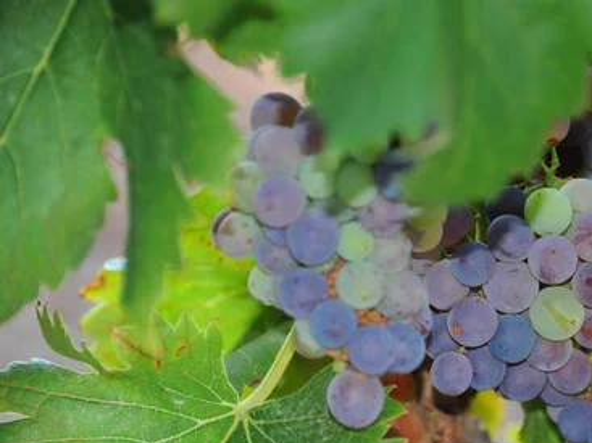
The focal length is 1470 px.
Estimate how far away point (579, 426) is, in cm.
38.6
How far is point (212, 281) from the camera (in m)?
0.446
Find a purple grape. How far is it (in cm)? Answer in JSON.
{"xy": [355, 398], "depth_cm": 34.8}
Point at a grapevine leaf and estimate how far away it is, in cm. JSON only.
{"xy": [181, 287], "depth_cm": 44.5}
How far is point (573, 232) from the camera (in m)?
0.370
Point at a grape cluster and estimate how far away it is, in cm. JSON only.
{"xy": [331, 252], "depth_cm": 33.7}
